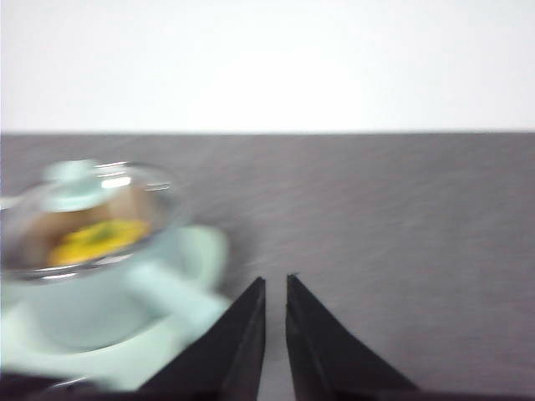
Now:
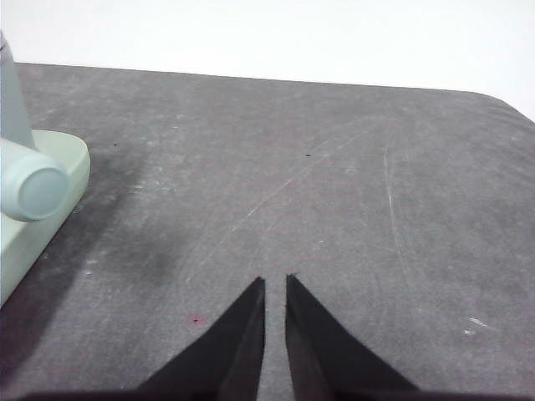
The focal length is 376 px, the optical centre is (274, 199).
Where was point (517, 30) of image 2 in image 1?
out of view
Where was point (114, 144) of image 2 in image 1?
[232, 218]
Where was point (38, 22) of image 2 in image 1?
[161, 102]
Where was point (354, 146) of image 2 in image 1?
[437, 212]
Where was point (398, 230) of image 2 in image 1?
[478, 310]
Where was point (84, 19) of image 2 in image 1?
[197, 97]
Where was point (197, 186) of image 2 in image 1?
[300, 261]
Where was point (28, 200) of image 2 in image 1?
hidden
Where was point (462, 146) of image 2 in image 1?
out of view
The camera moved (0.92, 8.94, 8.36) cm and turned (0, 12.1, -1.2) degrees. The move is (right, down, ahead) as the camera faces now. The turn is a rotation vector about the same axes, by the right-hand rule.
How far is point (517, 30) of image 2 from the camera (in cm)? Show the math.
In image 1: out of view, so can't triangulate
Estimated depth ≈ 64.6 cm
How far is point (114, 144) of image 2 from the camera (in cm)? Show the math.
In image 1: (232, 218)
Lens distortion: small
Corrected for the turn = (232, 218) rotated by (0, -12.1, 1.2) degrees = (148, 217)
Disparity in y = 217 − 144 = 73 px
Pixels from centre = 217 − 199 = 18 px
Depth = (focal length × move down − pixels from centre × move ahead) ÷ disparity = (376 × 8.94 − 18 × 8.36) ÷ 73 = (3361.44 − 150.48) ÷ 73 = 3210.96 ÷ 73 = 44.0 cm
